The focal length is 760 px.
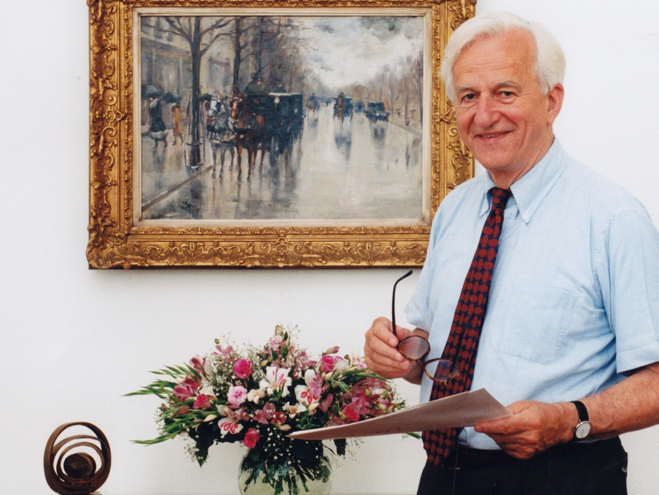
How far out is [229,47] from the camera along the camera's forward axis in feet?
8.41

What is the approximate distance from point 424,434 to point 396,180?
1111 millimetres

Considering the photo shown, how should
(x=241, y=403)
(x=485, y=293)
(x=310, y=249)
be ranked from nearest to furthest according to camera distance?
(x=485, y=293) → (x=241, y=403) → (x=310, y=249)

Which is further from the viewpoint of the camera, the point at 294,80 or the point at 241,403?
the point at 294,80

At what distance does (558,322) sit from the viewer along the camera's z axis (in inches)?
59.5

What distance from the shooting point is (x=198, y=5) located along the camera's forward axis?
2552 mm

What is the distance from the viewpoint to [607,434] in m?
1.42

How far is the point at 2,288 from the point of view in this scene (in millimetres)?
2555

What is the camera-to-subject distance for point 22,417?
255 centimetres

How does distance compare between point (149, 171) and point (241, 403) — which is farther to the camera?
point (149, 171)

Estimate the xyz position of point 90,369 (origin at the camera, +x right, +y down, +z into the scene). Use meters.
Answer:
(-0.81, 0.41, 2.56)

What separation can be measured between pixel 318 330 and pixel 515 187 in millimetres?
1121

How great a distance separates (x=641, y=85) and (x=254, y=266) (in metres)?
1.45

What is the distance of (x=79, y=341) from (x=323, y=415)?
947 mm

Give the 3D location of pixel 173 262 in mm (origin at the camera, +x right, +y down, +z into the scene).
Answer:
(-521, 50, 2530)

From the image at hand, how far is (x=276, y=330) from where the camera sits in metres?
2.27

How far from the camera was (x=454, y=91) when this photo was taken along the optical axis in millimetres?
1718

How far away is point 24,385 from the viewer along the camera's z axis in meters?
2.56

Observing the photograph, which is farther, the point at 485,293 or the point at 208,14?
the point at 208,14

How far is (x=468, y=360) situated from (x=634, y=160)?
1.38 m

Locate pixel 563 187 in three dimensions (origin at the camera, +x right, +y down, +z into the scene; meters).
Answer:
(0.49, -0.13, 1.62)

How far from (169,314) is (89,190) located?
0.49 metres

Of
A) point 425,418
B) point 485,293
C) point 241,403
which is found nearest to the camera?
point 425,418
